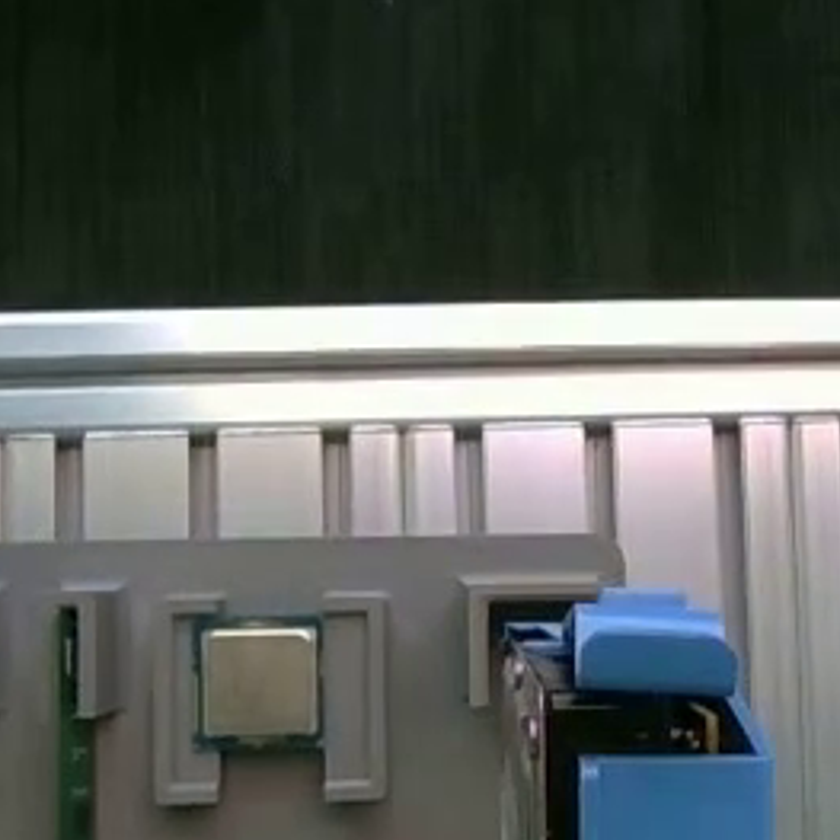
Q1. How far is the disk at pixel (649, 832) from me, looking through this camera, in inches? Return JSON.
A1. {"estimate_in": 5.0}

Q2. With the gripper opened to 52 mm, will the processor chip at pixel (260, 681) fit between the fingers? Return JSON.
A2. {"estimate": true}

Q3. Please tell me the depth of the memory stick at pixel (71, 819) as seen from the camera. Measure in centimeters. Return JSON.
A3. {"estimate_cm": 34.3}

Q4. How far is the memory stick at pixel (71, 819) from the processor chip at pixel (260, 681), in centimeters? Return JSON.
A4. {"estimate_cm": 6.2}

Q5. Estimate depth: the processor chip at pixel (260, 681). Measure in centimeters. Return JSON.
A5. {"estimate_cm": 35.3}

